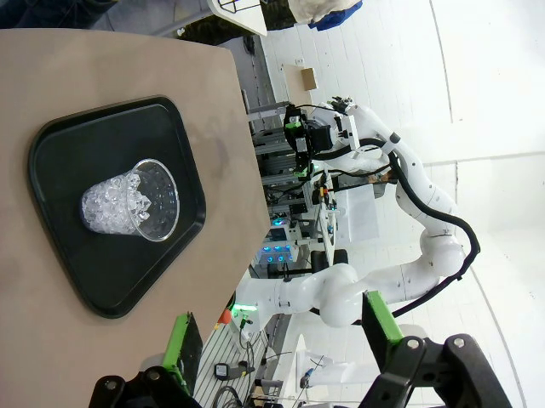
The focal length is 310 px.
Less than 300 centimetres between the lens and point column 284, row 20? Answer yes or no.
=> yes
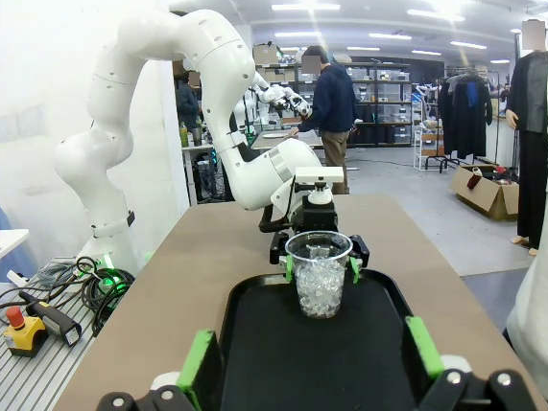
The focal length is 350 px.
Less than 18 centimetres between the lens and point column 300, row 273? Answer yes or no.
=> no
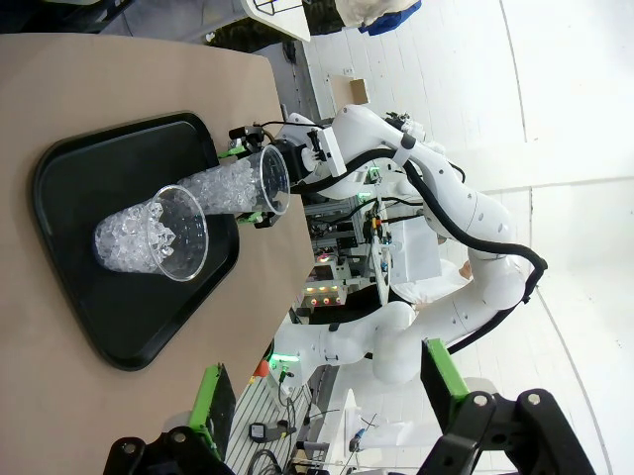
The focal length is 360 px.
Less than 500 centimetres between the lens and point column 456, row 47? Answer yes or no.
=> yes
